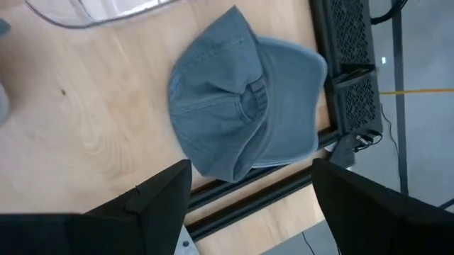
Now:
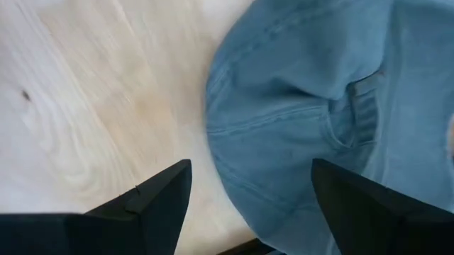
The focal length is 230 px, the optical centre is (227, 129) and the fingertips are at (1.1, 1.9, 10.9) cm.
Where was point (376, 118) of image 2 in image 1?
[266, 104]
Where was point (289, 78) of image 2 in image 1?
[213, 82]
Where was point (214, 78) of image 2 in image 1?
[172, 81]
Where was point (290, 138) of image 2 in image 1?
[218, 116]
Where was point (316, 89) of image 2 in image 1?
[228, 88]
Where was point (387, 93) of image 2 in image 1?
[273, 89]
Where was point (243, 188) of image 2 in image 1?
[192, 146]
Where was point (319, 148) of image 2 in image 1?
[236, 122]
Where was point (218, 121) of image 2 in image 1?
[175, 106]
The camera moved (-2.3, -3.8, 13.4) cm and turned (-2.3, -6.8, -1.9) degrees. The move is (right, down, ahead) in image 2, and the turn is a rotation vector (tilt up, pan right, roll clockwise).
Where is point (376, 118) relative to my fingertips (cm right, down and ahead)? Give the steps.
In image 1: (266, 104)
Lens distortion: small
Without the rotation = (266, 104) rotated by (2.3, 6.8, 1.9) degrees = (296, 96)
Disparity in x = 296 - 376 = -80 px
Pixels from centre = 296 - 227 = 69 px
Depth = (focal length * move right - pixels from centre * move ahead) / disparity = (230 * (-2.3) - 69 * 13.4) / (-80) = (-529 - 924.6) / (-80) = -1453.6 / (-80) = 18.2 cm
Right of the camera = (x - centre x) * depth / focal length = (376 - 227) * 18.2 / 230 = 11.8 cm
Down from the camera = (y - centre y) * depth / focal length = (118 - 129) * 18.2 / 230 = -0.9 cm
From the fingertips = (right, down, depth) - fingertips = (11.8, -0.9, 18.2) - (1.1, 1.9, 10.9) = (10.7, -2.8, 7.3) cm
Between the fingers? no
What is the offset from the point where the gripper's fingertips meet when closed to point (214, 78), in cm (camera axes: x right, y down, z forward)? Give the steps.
In image 1: (172, 81)
Lens distortion: small
Without the rotation = (172, 81) rotated by (2.3, 6.8, 1.9) degrees = (202, 71)
Disparity in x = 202 - 214 = -12 px
Pixels from centre = 202 - 227 = -25 px
Depth = (focal length * move right - pixels from centre * move ahead) / disparity = (230 * (-2.3) - (-25) * 13.4) / (-12) = (-529 - (-335)) / (-12) = -194 / (-12) = 16.2 cm
Right of the camera = (x - centre x) * depth / focal length = (214 - 227) * 16.2 / 230 = -0.9 cm
Down from the camera = (y - centre y) * depth / focal length = (78 - 129) * 16.2 / 230 = -3.6 cm
From the fingertips = (right, down, depth) - fingertips = (-0.9, -3.6, 16.2) - (1.1, 1.9, 10.9) = (-2.0, -5.5, 5.3) cm
Between the fingers? no
